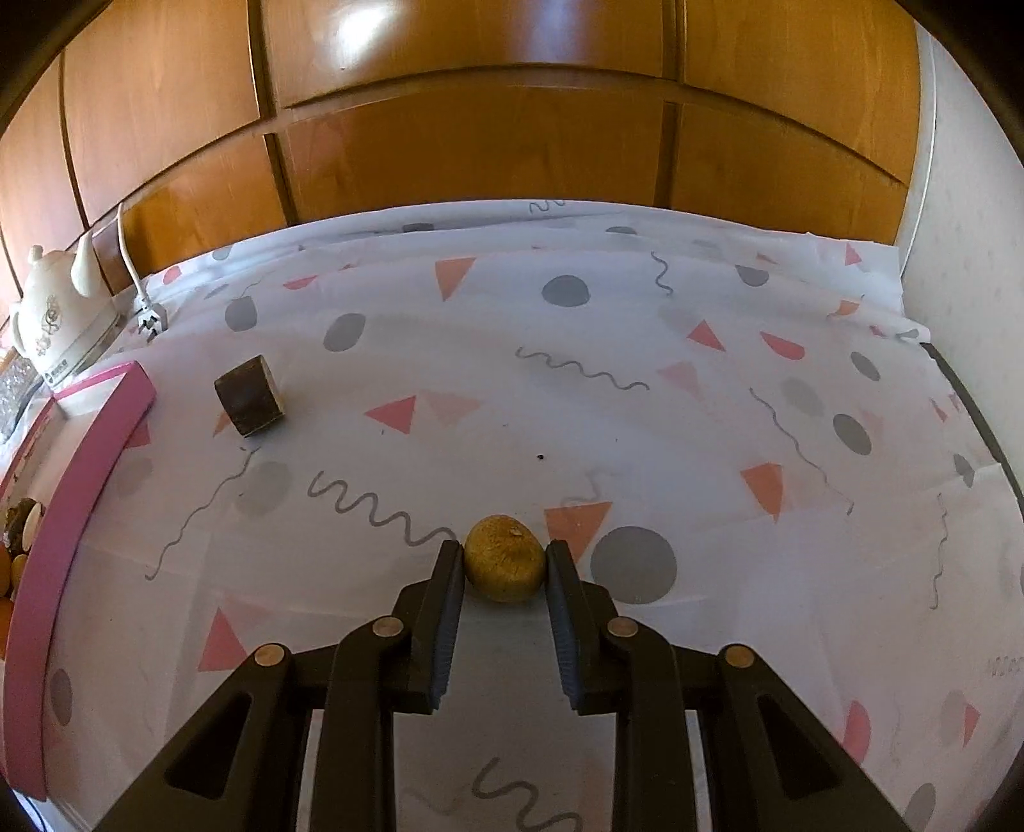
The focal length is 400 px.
Q1. Nearer to camera: the small golden-brown fruit, or the tablecloth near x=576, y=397?
A1. the small golden-brown fruit

Q2. Width of the small golden-brown fruit greater than 1cm?
A2. yes

Q3. need distance the tablecloth to the small golden-brown fruit near x=504, y=567
A3. 9.6cm

